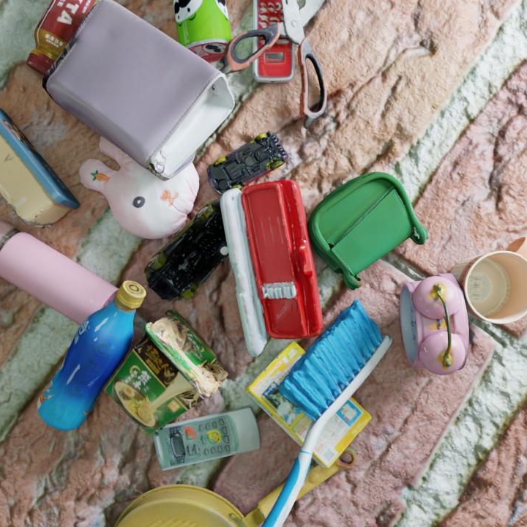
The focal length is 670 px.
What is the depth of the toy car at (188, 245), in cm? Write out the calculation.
Endpoints: (148, 286), (221, 213)
True size ~ 13.2 cm
Size in the image = sqrt((221 - 148)**2 + (286 - 213)**2) = 103 px
Distance = focal length * true size / size in the image = 670 * 13.2 / 103 = 85.9 cm
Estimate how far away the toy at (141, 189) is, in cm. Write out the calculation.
Endpoints: (78, 174), (193, 207)
True size ~ 15.3 cm
Size in the image = sqrt((193 - 78)**2 + (207 - 174)**2) = 120 px
Distance = focal length * true size / size in the image = 670 * 15.3 / 120 = 85.4 cm
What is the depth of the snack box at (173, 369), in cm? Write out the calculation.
Endpoints: (123, 410), (201, 338)
True size ~ 13.1 cm
Size in the image = sqrt((201 - 123)**2 + (410 - 338)**2) = 106 px
Distance = focal length * true size / size in the image = 670 * 13.1 / 106 = 82.8 cm
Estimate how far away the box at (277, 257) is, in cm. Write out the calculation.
Endpoints: (257, 183), (285, 339)
True size ~ 19.1 cm
Size in the image = sqrt((285 - 257)**2 + (339 - 183)**2) = 158 px
Distance = focal length * true size / size in the image = 670 * 19.1 / 158 = 81.0 cm
